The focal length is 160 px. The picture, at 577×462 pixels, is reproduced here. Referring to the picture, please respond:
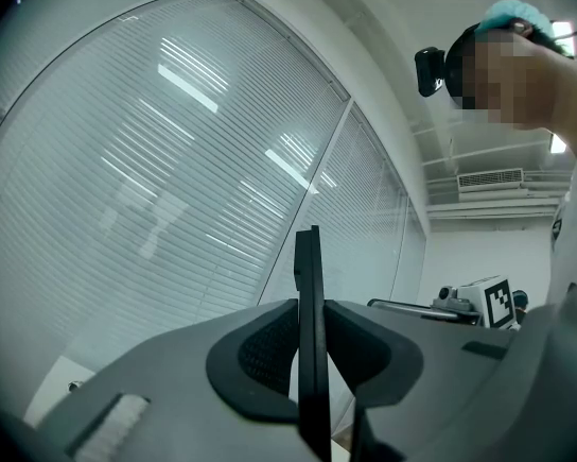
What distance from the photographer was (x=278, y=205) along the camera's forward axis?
1.806 ft

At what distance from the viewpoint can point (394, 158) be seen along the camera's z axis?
3.465ft

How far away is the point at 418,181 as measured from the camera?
147.2 centimetres

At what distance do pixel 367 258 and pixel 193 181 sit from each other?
88.6cm

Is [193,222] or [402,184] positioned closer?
[193,222]

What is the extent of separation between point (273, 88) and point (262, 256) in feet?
2.118

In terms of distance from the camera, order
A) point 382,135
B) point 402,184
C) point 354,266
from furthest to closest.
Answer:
1. point 402,184
2. point 382,135
3. point 354,266

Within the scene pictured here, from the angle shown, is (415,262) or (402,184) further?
(415,262)

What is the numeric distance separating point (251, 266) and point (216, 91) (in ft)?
1.878

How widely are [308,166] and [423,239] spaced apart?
6.451 feet

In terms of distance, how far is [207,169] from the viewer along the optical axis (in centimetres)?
41.4

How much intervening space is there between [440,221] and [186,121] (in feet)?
9.480

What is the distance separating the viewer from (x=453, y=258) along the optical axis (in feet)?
4.749

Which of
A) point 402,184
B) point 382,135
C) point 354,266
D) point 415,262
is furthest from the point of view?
point 415,262

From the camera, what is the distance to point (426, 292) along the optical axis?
1.501m

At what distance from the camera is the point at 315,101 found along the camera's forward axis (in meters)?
0.635

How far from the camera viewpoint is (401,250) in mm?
1129

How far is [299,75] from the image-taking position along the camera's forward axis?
1.887ft

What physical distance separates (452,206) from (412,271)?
1.088m

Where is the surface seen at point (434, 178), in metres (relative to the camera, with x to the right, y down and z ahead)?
(2.116, -0.751, 1.716)

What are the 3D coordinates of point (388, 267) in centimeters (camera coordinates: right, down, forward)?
(70.9, 26.7, 100.2)

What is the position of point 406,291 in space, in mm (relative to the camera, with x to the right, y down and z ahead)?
(1126, 606, 1261)

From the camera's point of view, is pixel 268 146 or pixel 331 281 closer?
pixel 268 146
